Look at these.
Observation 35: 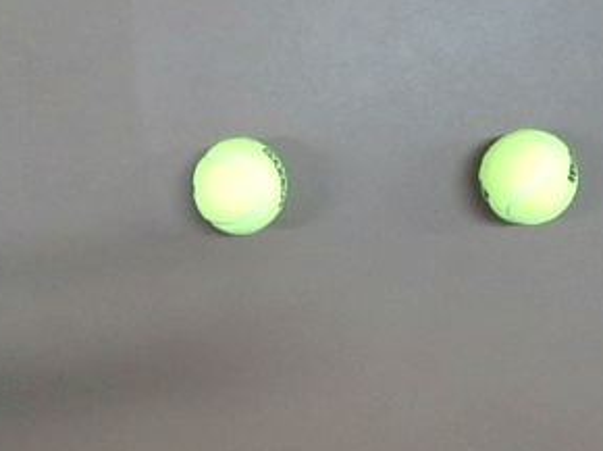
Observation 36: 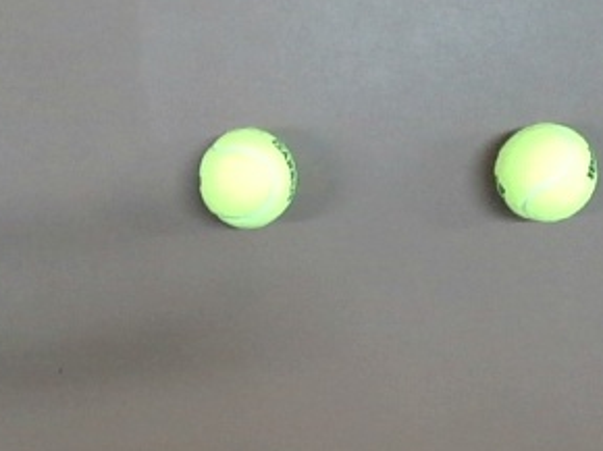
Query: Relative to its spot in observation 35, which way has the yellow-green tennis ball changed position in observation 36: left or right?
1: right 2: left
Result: 2
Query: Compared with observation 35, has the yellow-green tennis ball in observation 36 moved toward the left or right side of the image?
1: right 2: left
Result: 2
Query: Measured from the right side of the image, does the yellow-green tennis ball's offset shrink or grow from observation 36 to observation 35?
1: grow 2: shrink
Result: 2
